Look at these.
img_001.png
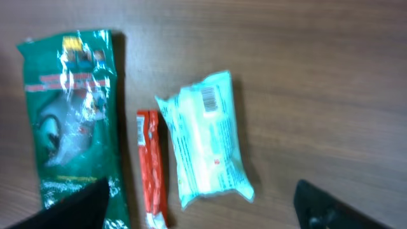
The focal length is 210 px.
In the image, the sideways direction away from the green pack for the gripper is right.
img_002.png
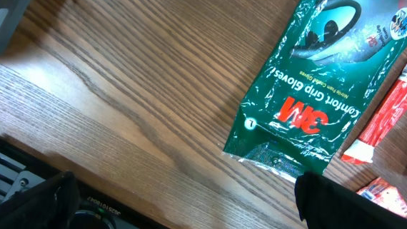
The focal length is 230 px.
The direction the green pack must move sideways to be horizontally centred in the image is left.
